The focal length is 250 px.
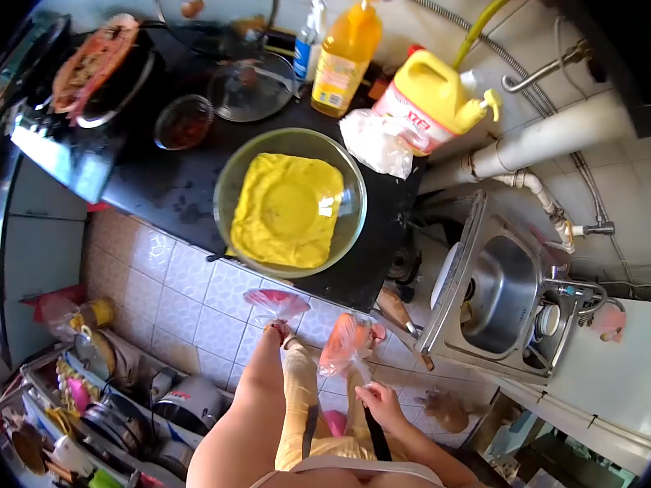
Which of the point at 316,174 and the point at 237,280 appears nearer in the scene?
the point at 316,174

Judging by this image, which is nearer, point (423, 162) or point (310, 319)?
point (423, 162)

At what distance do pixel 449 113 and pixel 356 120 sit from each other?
0.177m

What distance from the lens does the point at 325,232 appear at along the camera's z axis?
45.2cm

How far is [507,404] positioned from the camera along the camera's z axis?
150.6 centimetres

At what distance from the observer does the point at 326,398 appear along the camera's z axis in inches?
47.90

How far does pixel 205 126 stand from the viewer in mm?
424

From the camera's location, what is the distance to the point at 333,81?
34.3 centimetres

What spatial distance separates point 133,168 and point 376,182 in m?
0.527

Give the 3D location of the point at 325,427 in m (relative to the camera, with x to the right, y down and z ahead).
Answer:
(-0.004, 0.521, 0.574)

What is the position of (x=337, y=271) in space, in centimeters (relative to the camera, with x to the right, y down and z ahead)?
(2.3, 5.2, 46.8)

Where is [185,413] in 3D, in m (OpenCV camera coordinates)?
(-0.728, 0.856, 0.914)

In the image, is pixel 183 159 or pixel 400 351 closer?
pixel 183 159

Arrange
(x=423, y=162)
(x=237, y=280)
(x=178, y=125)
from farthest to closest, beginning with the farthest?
(x=237, y=280)
(x=423, y=162)
(x=178, y=125)

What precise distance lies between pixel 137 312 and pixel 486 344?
1.584 meters

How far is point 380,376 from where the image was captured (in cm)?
123.8

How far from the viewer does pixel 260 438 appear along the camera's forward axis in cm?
24.7

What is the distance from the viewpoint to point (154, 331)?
106.8 centimetres

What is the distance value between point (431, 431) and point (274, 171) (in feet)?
6.217

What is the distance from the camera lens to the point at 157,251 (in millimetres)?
1066

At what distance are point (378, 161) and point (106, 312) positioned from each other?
5.200ft

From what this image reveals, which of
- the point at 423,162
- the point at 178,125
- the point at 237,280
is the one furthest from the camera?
the point at 237,280

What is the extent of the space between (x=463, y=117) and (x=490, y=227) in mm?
343
